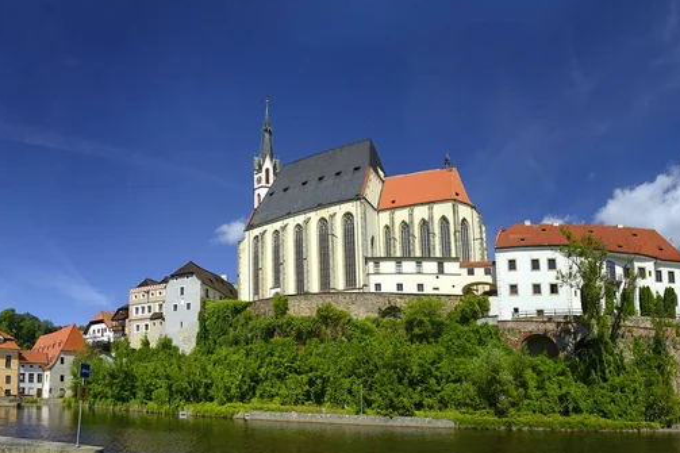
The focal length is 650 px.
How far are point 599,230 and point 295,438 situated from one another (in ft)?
125

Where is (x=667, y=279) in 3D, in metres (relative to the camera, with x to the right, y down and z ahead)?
(28.29, 4.58, 57.49)

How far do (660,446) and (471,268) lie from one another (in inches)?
1232

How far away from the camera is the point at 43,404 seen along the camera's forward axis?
70490 mm

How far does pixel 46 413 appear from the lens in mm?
57139

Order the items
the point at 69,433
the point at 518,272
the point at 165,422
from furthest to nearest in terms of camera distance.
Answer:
the point at 518,272 > the point at 165,422 > the point at 69,433

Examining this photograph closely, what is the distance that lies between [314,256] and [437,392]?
3145 centimetres

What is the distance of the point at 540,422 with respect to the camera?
41016 millimetres

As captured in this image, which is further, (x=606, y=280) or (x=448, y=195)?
(x=448, y=195)

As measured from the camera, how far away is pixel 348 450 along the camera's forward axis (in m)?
30.3

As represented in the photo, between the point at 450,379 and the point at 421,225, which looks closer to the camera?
the point at 450,379

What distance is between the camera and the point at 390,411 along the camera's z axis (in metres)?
44.1

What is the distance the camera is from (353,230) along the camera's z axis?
237ft

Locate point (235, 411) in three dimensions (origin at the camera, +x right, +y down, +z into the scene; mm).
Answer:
(-7851, 13976, 48718)

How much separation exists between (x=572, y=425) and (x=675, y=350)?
13.5 m

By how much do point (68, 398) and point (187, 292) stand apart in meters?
17.1

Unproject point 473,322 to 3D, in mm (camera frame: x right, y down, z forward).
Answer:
(11230, 8075, 55126)

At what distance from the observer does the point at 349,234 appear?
72.4 meters

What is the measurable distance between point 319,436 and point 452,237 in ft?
130

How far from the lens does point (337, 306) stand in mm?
59416

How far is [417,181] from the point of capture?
255ft

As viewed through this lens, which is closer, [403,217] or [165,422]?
[165,422]

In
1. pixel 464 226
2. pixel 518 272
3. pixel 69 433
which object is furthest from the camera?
pixel 464 226
